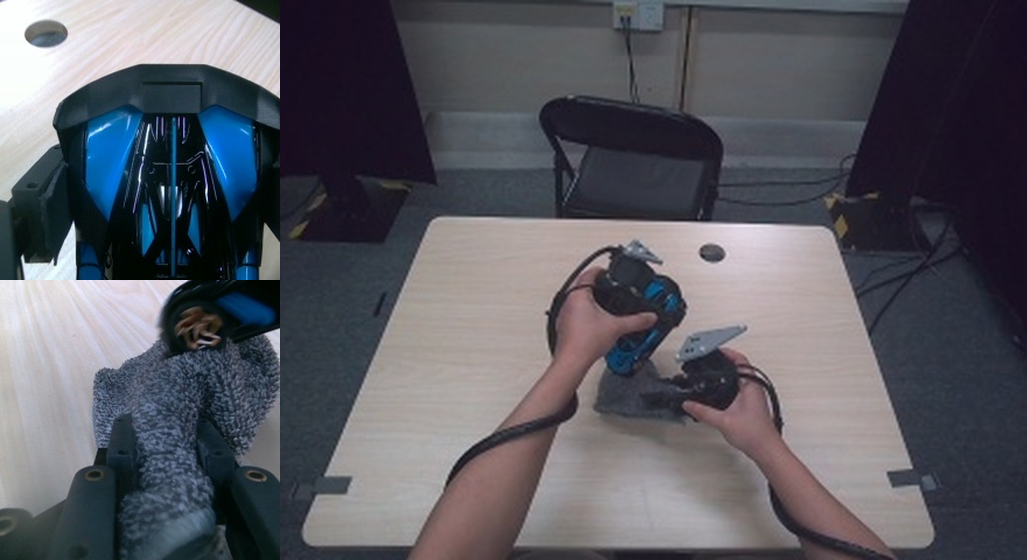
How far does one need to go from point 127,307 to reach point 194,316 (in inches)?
6.98

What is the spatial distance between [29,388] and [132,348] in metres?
0.09

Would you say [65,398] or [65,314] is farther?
[65,314]

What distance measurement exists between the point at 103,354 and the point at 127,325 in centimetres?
4.0

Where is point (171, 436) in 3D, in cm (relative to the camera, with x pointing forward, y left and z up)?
(8.0, -1.0, -0.5)

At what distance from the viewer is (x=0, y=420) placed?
200 millimetres

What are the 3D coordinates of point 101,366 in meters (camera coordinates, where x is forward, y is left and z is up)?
(0.210, 0.031, 0.044)

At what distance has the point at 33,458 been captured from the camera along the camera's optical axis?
0.17 meters

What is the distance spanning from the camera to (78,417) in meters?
0.19

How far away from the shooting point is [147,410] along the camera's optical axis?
86 millimetres

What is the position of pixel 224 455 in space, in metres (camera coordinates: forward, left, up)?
(0.073, -0.024, -0.010)

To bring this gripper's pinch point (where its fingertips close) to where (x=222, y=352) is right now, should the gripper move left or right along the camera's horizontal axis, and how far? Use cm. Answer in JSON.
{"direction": "right", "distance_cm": 2.0}

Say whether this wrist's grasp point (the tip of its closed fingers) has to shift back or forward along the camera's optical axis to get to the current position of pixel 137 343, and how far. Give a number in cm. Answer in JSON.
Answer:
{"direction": "forward", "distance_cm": 10.4}

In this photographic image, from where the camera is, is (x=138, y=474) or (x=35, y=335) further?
(x=35, y=335)

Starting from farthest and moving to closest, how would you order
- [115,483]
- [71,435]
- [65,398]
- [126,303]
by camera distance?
[126,303] → [65,398] → [71,435] → [115,483]

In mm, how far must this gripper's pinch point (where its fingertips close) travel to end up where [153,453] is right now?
35

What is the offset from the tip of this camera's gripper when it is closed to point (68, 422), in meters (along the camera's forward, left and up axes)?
(0.073, 0.060, 0.004)

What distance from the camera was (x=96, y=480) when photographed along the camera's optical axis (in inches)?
2.67

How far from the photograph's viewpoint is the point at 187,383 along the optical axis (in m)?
0.09

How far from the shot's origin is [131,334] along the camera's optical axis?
0.23m

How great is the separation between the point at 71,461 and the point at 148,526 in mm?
117

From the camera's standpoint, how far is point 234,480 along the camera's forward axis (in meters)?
0.07

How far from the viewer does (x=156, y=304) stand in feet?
0.79

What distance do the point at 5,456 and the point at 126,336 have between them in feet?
0.46

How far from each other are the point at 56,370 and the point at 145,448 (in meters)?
0.17

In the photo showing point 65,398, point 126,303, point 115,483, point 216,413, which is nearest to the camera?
point 115,483
